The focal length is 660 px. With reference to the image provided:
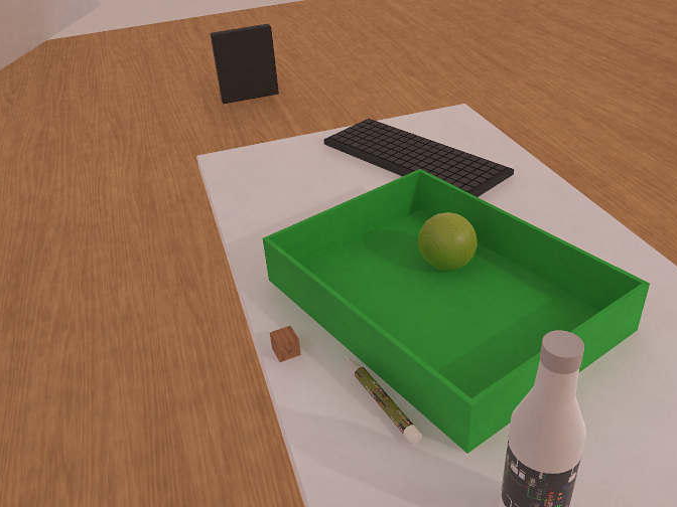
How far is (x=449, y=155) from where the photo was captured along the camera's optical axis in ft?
4.011

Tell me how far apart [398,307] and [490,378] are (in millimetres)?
169

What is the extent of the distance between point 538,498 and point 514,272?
43.2cm

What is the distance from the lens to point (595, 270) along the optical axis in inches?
33.36

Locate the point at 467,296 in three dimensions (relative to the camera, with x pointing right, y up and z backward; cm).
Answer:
(17.8, -5.9, -90.9)

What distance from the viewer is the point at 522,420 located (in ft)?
1.775

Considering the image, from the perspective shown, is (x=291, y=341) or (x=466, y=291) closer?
(x=291, y=341)

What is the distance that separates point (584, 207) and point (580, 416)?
618 mm

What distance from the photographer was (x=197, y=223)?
2.393 m

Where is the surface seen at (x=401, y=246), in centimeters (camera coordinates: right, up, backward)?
(9.7, 1.0, -101.5)

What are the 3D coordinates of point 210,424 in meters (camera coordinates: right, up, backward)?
(-0.318, -0.423, -1.619)

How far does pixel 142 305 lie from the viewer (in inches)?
79.54

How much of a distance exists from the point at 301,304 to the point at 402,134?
21.16 inches

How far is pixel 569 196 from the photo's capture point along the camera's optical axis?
1.111 m

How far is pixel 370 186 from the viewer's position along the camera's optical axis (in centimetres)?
118.0

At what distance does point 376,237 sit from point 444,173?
216 mm

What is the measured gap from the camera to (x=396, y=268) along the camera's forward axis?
3.187 feet

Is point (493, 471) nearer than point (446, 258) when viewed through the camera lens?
Yes

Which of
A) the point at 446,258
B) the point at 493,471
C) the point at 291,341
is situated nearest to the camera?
the point at 493,471

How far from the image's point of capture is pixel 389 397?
75.2 centimetres

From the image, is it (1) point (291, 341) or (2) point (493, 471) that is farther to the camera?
(1) point (291, 341)

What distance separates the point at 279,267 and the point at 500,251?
328mm

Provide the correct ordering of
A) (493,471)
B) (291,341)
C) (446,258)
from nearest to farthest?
(493,471), (291,341), (446,258)
